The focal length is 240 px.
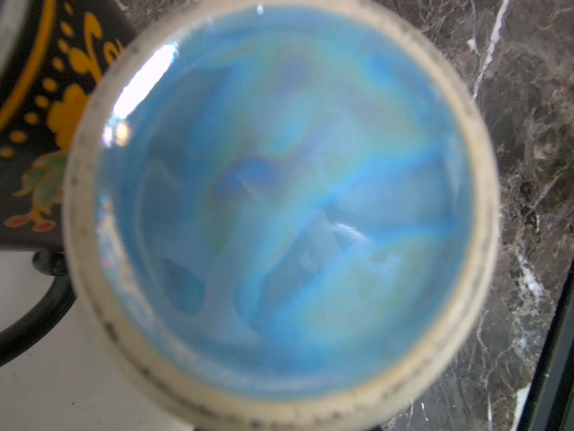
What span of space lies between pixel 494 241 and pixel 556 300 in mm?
52

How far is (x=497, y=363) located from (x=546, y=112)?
0.545ft

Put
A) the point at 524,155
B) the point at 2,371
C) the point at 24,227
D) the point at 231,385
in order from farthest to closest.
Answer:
1. the point at 524,155
2. the point at 2,371
3. the point at 24,227
4. the point at 231,385

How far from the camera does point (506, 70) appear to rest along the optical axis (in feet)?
0.578

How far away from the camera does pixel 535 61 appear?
0.583 ft

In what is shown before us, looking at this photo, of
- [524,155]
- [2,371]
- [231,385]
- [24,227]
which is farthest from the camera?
[524,155]

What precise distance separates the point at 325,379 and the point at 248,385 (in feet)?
0.048

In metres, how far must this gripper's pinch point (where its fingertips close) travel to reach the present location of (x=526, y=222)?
0.182

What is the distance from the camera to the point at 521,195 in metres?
0.164

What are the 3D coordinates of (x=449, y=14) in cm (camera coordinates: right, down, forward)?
(12.3, -14.2, 18.1)

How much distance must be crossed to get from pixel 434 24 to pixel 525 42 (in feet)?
0.224

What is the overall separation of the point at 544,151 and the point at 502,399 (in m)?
0.157

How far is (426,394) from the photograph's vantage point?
147 millimetres

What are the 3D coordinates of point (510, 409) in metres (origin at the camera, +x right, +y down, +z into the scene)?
(0.137, 0.111, 0.147)

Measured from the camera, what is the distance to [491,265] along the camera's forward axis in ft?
0.517

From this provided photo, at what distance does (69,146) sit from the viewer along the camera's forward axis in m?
0.063

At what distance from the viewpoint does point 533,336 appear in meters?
0.153

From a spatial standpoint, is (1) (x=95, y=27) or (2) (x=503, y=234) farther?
(2) (x=503, y=234)

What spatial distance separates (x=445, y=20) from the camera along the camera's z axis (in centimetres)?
18.1

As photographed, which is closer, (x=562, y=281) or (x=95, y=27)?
(x=95, y=27)

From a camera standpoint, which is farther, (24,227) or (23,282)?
(23,282)

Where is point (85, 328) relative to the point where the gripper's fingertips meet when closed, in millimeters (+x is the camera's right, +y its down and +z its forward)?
(-121, 13, 51)

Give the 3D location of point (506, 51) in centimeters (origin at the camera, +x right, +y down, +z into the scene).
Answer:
(16.2, -11.4, 17.8)

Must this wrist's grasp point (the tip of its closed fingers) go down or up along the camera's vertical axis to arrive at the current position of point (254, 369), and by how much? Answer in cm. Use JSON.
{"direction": "up", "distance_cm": 2.4}

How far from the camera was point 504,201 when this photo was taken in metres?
0.164

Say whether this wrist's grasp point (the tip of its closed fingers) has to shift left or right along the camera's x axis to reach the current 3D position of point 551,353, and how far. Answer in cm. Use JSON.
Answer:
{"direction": "right", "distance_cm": 16.7}

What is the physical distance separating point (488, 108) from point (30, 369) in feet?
1.102
